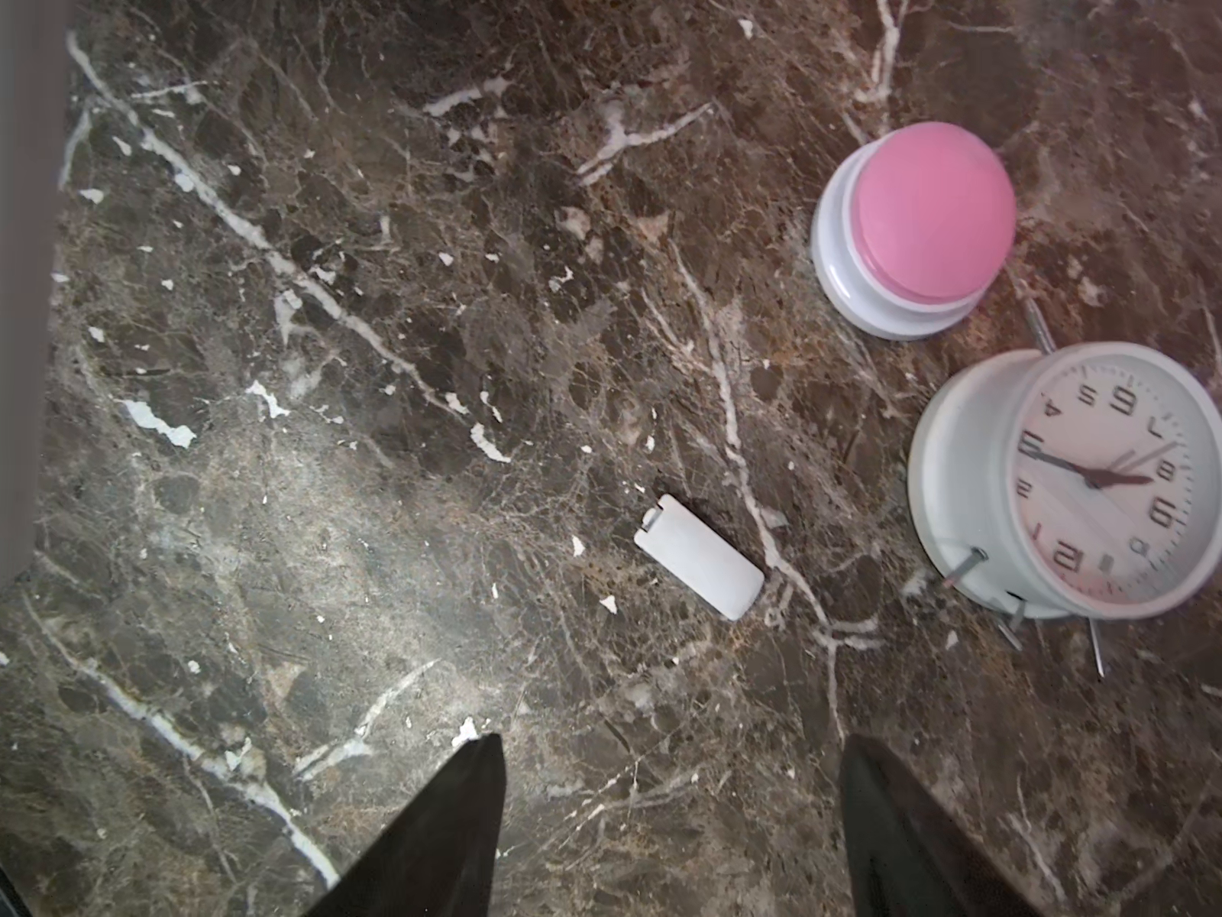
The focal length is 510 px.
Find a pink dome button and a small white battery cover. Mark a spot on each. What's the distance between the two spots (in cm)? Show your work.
Pink dome button: pixel (931, 192), depth ≈ 21.5 cm
Small white battery cover: pixel (677, 539), depth ≈ 22.6 cm
Offset across the image ≈ 17.4 cm
Depth offset = 22.6 - 21.5 = 1.1 cm
Distance = sqrt(offset across the image^2 + depth offset^2) = sqrt(17.4^2 + 1.1^2) = 17.4 cm
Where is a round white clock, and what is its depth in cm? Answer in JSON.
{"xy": [1074, 485], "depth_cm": 20.7}
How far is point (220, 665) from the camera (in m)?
0.215
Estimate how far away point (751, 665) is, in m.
0.237
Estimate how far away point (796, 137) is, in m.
0.245
